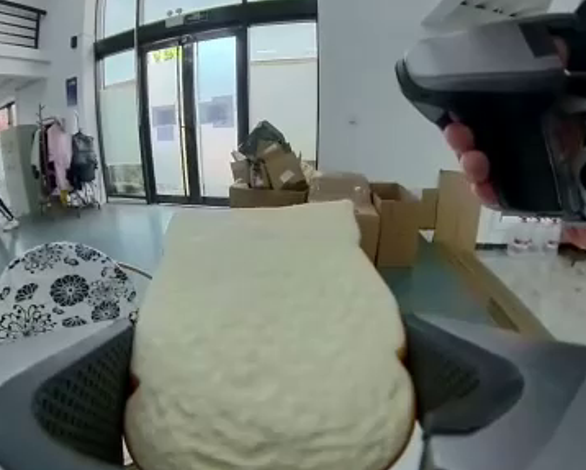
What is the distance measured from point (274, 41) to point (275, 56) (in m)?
0.194

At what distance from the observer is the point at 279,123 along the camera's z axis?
2.886 meters

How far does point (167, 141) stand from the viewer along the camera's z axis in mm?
3071

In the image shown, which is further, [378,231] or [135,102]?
[135,102]

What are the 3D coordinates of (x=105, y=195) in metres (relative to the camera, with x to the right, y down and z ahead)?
(-3.148, -0.596, 3.425)

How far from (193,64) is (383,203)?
2.924 metres

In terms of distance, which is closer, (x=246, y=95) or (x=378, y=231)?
(x=378, y=231)

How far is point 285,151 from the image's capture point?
236.7 cm

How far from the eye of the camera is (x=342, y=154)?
267.4 cm

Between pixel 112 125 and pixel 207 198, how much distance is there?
2.057m

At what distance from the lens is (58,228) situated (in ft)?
8.008

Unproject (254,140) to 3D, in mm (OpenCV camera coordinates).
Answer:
(-392, -995, 2436)

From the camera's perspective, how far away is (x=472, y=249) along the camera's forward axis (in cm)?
265.8

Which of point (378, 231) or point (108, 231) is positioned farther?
point (108, 231)

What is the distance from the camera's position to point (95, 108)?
2.881m

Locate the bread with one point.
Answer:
[265,343]

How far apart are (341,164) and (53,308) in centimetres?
272.7

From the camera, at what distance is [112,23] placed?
240.2 centimetres
